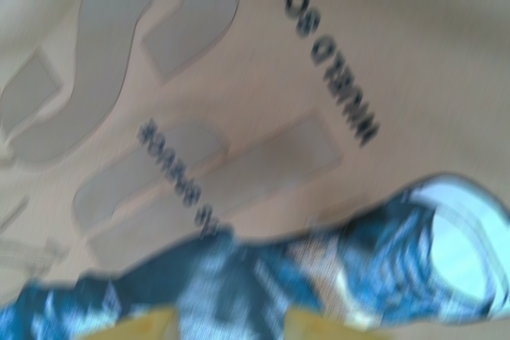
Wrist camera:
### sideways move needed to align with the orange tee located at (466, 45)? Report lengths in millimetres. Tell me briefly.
61 millimeters right or so.

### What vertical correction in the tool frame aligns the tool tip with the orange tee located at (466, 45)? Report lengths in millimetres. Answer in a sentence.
It's 68 millimeters up.

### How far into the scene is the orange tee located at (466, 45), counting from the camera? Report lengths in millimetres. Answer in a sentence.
That's 90 millimeters.

